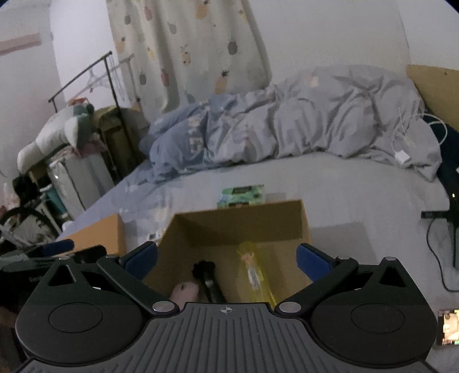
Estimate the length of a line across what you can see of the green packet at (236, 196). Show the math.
Real size ~ 12.8 cm
Endpoints: (219, 198), (263, 194)
Size in the image = sqrt((263 - 219)**2 + (198 - 194)**2) = 44 px
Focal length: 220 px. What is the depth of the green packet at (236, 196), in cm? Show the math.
Depth = focal length * real size / size in the image = 220 * 12.8 / 44 = 64.0 cm
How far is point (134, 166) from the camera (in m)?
1.638
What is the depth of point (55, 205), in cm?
138.2
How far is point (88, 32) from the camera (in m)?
1.299
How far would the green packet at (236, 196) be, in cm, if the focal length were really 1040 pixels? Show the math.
Depth = focal length * real size / size in the image = 1040 * 12.8 / 44 = 302.5 cm
